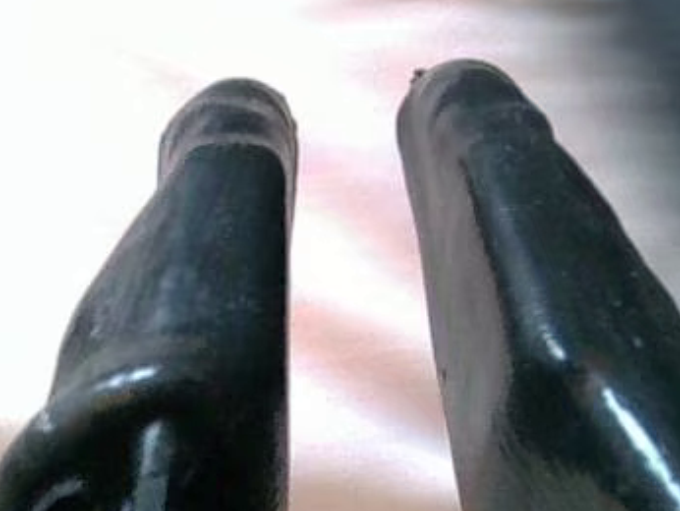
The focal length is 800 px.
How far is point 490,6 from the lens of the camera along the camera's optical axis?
0.278 metres

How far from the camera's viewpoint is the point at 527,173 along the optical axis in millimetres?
68

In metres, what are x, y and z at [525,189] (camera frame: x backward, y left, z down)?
(-0.066, -0.016, -0.006)

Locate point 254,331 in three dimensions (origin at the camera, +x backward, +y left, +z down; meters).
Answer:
(-0.060, 0.007, 0.006)

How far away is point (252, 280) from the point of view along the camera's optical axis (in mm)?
61

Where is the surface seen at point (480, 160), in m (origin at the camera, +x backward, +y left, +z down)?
(-0.072, -0.013, -0.009)

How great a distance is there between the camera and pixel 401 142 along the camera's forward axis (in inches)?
4.11

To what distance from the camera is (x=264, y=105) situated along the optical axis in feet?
0.277

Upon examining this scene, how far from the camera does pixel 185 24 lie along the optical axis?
24.9 centimetres

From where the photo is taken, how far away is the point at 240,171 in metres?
0.070

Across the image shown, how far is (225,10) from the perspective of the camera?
10.01 inches

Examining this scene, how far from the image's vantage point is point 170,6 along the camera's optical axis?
0.825ft
